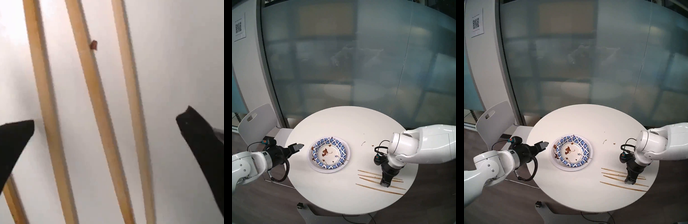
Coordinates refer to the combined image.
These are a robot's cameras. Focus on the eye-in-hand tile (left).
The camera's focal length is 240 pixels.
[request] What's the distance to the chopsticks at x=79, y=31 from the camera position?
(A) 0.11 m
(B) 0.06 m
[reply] (A) 0.11 m
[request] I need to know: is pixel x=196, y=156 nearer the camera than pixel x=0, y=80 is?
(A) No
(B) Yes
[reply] (B) Yes
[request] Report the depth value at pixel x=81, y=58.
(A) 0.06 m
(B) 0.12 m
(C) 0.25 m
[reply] (B) 0.12 m
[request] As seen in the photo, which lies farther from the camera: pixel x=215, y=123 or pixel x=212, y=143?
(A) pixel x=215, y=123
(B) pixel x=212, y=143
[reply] (A) pixel x=215, y=123
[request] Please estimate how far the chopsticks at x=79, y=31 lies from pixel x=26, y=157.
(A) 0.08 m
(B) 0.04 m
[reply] (A) 0.08 m
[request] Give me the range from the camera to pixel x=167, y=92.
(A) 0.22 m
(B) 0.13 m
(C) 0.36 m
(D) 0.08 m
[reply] (B) 0.13 m
